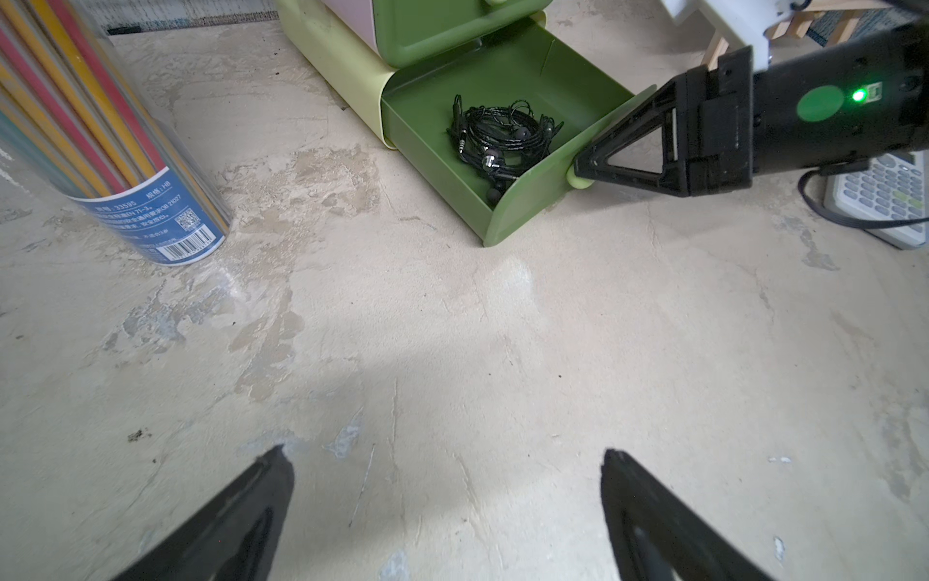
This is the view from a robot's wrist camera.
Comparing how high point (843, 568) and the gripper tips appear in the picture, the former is lower.
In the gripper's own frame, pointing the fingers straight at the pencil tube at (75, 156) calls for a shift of 7.3 in left and 2.7 in up.
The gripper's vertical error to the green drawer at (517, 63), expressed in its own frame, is 5.0 in up.
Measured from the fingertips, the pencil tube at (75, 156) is 8.8 in away.
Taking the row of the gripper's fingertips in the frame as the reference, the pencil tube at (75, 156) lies above it.
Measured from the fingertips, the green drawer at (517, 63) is 15.4 in away.
